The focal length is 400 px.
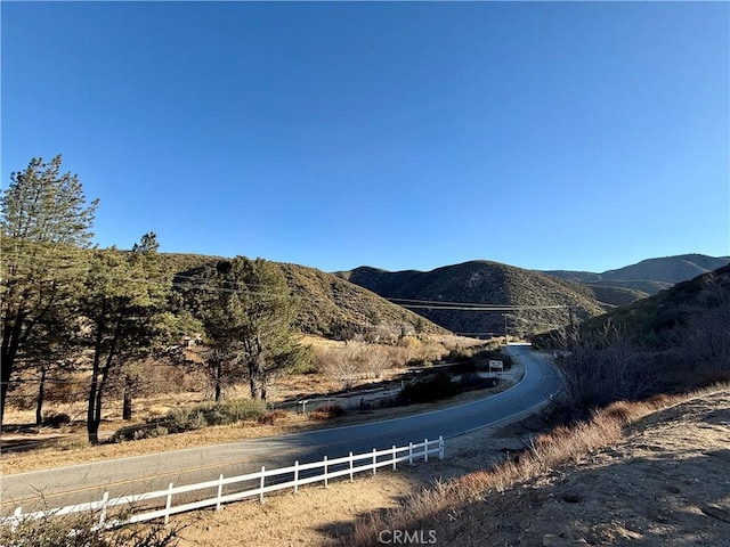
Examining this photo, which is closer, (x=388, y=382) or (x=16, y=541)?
(x=16, y=541)

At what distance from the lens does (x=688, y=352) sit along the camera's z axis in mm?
24750

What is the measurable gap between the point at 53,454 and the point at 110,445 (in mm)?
1930

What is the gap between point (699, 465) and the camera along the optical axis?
279 inches

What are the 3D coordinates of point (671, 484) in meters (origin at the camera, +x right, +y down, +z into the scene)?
(4.86, 3.36, 6.27)

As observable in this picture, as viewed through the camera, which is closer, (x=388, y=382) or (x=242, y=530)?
(x=242, y=530)

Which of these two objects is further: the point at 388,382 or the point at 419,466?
the point at 388,382

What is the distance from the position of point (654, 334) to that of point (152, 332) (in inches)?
1575

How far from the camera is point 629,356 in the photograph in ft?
62.5

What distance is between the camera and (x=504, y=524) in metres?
5.59

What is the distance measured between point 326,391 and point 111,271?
971 inches

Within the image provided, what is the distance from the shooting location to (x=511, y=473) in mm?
8781

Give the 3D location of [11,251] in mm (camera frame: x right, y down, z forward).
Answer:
(-17505, -1103, 19594)

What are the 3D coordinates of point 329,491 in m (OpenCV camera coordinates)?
(-1.04, 6.31, 11.42)

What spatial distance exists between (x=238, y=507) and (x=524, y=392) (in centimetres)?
2670

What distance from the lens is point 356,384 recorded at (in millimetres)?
44438

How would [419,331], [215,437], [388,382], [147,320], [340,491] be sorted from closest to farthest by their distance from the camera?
[340,491] → [215,437] → [147,320] → [388,382] → [419,331]

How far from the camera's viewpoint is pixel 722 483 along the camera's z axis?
6.23 meters

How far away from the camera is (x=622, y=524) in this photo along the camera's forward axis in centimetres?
504

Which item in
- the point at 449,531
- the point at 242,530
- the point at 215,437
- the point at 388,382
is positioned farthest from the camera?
the point at 388,382

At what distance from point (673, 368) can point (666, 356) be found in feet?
6.91

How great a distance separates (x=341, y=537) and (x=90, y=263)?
22.2 m

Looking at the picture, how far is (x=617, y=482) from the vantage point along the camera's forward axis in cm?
646
